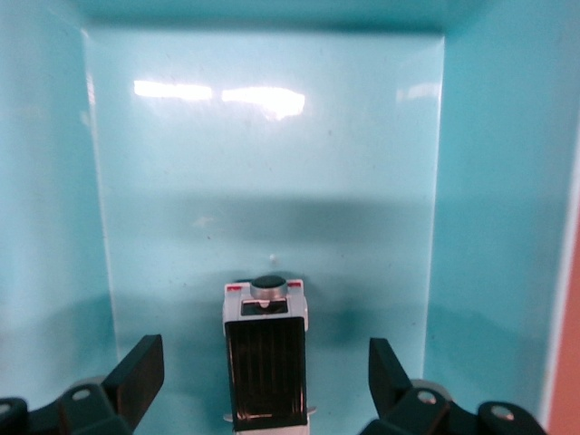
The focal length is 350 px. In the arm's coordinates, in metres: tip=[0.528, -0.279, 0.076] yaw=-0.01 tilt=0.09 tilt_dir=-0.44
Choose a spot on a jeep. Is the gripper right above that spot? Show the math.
Jeep: at (265, 363)
Where the gripper would land: (268, 323)
Error right in the picture ~ -0.001 m
Error up in the picture ~ -0.024 m
Picture right, in the arm's axes = (cos(yaw), sin(yaw)) = (cos(-0.01), sin(-0.01)) = (1.000, -0.010)
Picture up, in the arm's axes = (-sin(yaw), cos(yaw)) = (0.010, 1.000)
Move = error right * picture right + error up * picture up = -0.001 * (1.000, -0.010) + (-0.024) * (0.010, 1.000) = (-0.001, -0.024) m
Target = tip + move = (0.528, -0.279) + (-0.001, -0.024) = (0.527, -0.303) m
Distance to move = sqrt((-0.001)**2 + (-0.024)**2) = 0.024 m
Lined up (within 0.02 m)? 0.024 >= 0.02, so no
